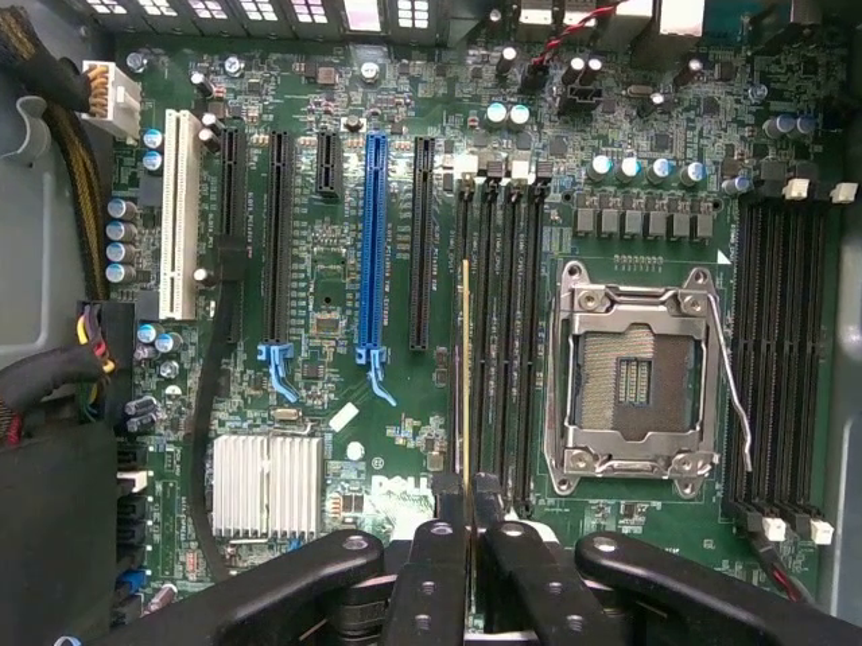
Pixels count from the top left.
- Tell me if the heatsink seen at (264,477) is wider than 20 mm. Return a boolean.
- true
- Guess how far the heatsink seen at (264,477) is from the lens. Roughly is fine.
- I'd say 227 mm.
